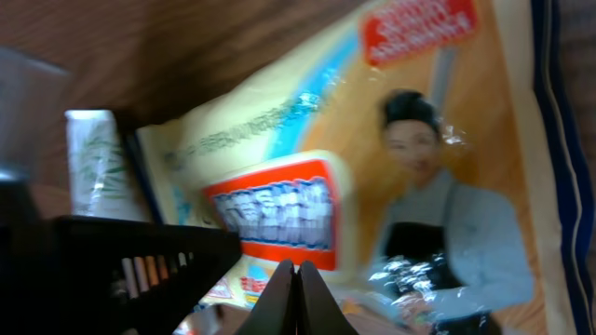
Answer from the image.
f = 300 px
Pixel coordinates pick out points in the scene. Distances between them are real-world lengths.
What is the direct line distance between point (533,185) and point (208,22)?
161 mm

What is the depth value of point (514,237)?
113 mm

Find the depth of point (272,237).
153 mm

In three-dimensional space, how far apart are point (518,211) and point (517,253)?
17 mm

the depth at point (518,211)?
111 mm

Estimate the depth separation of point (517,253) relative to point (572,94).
21 mm

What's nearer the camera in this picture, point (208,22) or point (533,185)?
Point (533,185)

